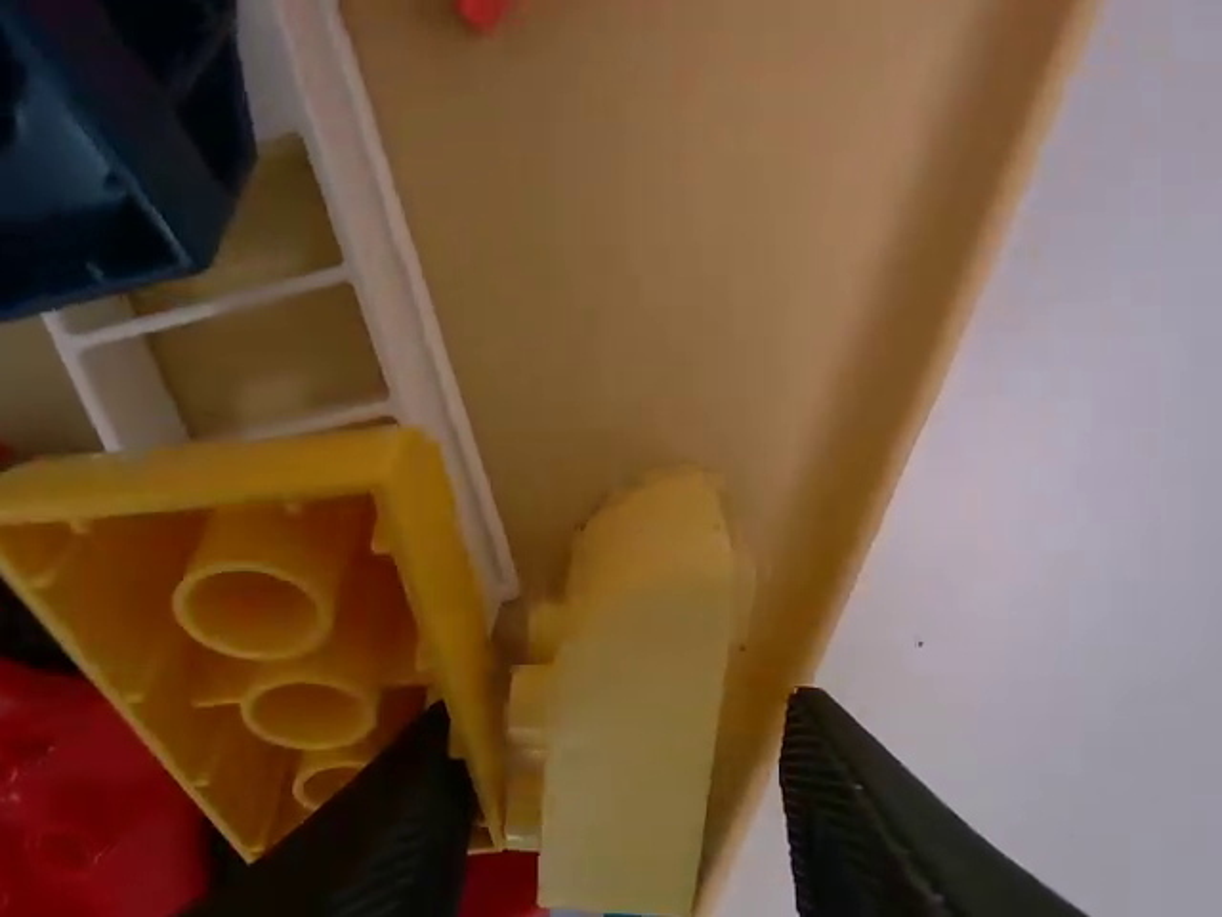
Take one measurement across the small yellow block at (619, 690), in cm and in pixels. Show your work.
Real span ~ 1.8 cm
Endpoints: (550, 680), (720, 706)
Apparent span = sqrt((720 - 550)**2 + (706 - 680)**2) = 172 px
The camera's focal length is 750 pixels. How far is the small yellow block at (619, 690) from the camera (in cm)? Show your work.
Depth = focal length * real span / apparent span = 750 * 1.8 / 172 = 7.8 cm
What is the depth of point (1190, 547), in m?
0.113
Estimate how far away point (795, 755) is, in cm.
8.9
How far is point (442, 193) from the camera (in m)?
0.095
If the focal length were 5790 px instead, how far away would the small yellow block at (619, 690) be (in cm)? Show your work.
Depth = focal length * real span / apparent span = 5790 * 1.8 / 172 = 60.6 cm
